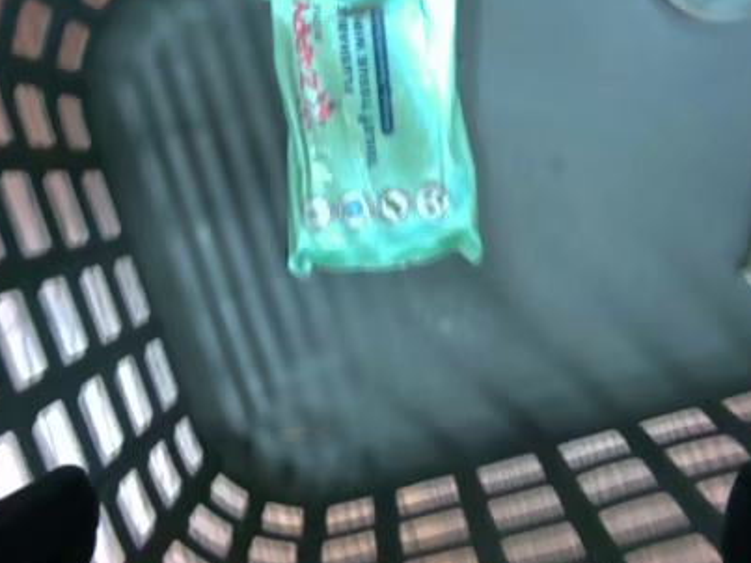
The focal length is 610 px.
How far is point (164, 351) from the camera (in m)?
0.253
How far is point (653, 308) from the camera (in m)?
0.267
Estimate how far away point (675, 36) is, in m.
0.250
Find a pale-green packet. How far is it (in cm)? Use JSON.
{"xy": [362, 6], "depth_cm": 22.9}
